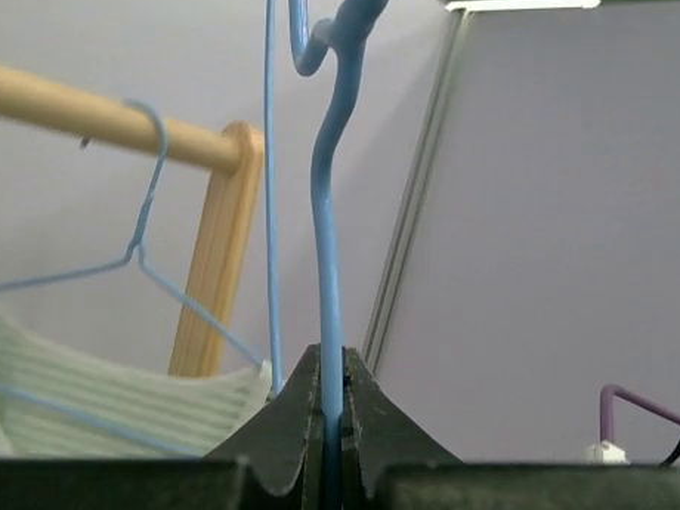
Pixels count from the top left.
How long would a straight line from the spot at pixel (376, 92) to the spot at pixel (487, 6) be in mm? 280 millimetres
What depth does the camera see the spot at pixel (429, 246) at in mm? 1056 millimetres
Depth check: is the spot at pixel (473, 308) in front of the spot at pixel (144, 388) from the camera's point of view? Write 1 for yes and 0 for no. 0
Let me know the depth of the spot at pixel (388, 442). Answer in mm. 85 millimetres
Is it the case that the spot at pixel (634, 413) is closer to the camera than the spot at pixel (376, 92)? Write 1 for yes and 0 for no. 1
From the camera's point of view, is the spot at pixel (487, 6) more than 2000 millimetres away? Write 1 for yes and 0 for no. 0
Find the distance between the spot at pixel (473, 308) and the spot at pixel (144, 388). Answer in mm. 691 millimetres
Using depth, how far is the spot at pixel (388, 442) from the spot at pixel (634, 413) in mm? 851 millimetres
